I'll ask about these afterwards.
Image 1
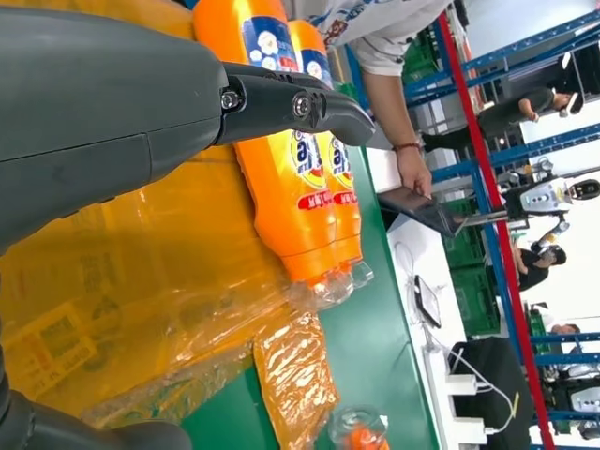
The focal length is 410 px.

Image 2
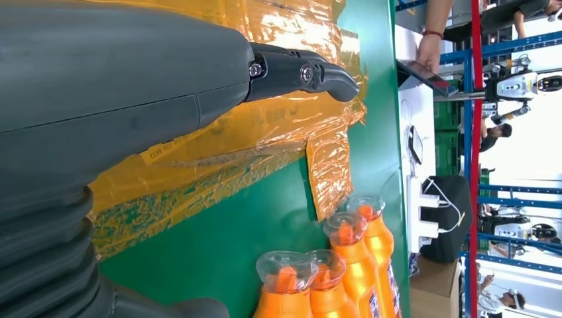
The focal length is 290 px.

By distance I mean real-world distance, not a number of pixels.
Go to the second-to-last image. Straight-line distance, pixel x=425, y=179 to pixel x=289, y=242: 721 mm.
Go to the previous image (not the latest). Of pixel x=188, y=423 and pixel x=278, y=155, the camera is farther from pixel x=278, y=155.
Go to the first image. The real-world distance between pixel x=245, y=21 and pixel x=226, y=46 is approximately 25 mm.
